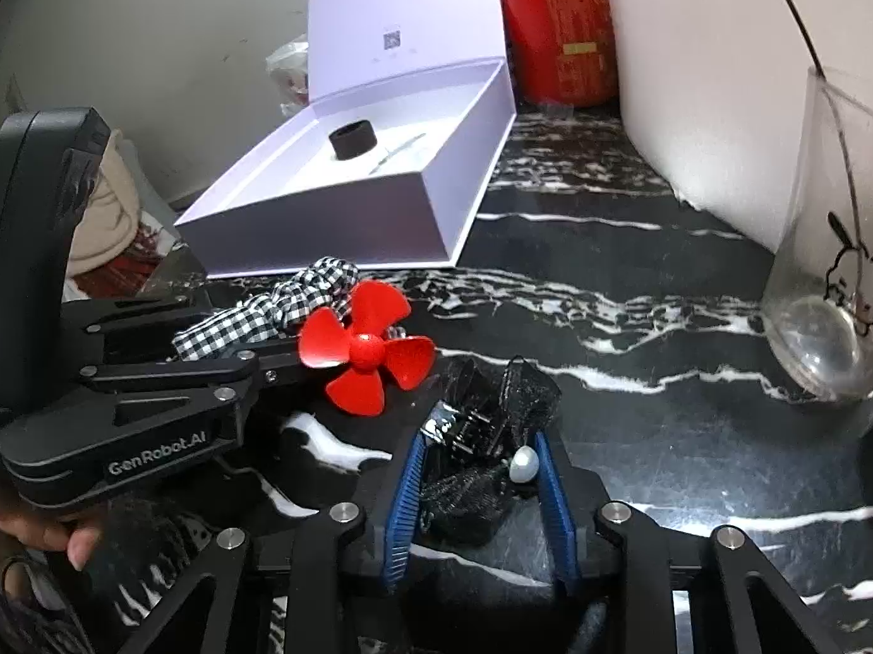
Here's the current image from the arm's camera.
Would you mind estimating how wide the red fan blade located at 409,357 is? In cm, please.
approx. 2.1 cm
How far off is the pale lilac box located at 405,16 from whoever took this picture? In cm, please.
approx. 28.4 cm
